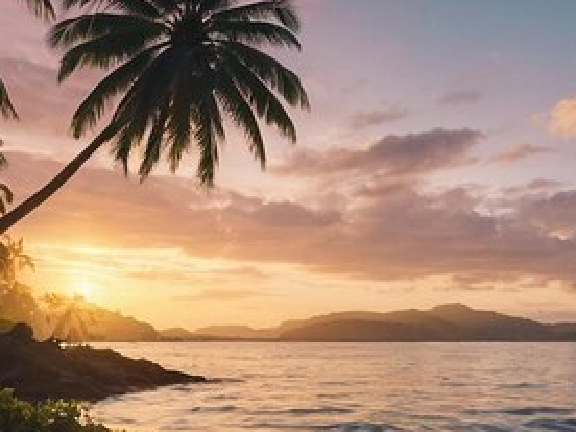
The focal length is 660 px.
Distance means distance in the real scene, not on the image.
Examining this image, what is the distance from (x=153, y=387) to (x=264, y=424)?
14640 mm

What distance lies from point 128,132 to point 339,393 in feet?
44.0

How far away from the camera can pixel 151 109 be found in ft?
53.8

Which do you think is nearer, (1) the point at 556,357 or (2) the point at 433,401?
(2) the point at 433,401

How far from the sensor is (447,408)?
62.7ft

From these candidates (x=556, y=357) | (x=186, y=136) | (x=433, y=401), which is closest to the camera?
(x=186, y=136)

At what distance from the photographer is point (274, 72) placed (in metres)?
18.0

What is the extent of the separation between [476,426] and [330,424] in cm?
335

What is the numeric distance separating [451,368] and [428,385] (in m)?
17.4

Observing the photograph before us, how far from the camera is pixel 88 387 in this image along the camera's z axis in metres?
24.0

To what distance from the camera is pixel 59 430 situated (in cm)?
869

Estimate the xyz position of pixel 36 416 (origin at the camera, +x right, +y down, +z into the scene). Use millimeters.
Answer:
(-3208, 2571, 8353)

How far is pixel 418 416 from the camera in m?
16.8

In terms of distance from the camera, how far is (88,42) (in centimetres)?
1721

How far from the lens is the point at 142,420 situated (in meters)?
16.9

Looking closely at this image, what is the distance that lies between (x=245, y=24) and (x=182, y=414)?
10.7 metres

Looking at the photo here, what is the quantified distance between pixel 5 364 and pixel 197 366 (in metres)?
30.9

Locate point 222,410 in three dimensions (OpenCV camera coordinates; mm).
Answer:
(-1937, 5770, 19216)

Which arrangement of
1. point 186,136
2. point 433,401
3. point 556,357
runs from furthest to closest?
point 556,357 → point 433,401 → point 186,136

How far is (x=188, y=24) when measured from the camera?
17706 millimetres

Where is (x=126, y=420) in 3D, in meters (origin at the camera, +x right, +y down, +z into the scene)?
(-4.19, 5.33, 16.88)

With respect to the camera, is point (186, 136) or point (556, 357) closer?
point (186, 136)
